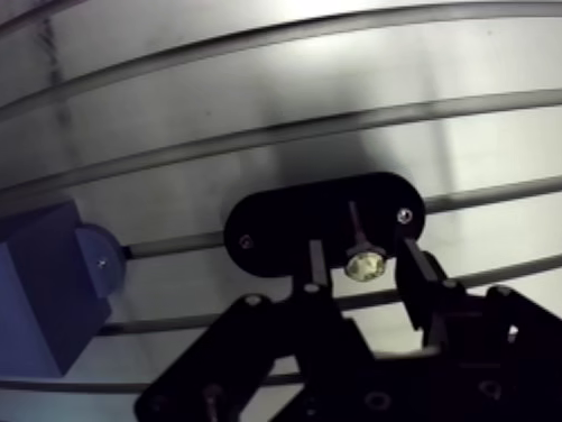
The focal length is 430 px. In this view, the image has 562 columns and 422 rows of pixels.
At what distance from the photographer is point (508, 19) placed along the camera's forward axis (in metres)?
0.187

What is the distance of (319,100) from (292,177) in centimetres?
4.2

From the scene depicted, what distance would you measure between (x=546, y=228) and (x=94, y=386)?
324 millimetres

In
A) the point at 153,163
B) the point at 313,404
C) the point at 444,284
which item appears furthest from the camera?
the point at 153,163

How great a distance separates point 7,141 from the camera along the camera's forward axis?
223mm

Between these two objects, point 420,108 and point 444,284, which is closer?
point 444,284

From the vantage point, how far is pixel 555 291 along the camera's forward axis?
23.0cm

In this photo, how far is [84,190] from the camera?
0.229 metres

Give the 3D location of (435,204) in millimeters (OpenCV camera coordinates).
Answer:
(84, -3, 225)

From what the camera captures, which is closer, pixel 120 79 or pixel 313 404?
pixel 313 404

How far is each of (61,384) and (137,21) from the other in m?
0.262

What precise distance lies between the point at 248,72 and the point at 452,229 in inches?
5.37

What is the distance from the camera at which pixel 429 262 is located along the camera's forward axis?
6.10 inches

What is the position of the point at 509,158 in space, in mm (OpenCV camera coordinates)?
(124, -29, 209)

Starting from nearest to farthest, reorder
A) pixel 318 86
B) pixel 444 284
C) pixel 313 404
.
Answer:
pixel 313 404 < pixel 444 284 < pixel 318 86

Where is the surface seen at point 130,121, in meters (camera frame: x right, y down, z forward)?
(-0.080, -0.047, 0.215)

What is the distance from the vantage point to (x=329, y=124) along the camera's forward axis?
217 mm

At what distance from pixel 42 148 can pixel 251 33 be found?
5.39 inches

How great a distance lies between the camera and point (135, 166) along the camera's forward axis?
0.230 metres

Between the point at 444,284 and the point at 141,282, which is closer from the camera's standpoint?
the point at 444,284

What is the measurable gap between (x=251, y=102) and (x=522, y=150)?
0.483ft

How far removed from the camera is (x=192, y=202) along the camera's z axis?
22.7cm

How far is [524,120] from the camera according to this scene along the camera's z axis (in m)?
0.202
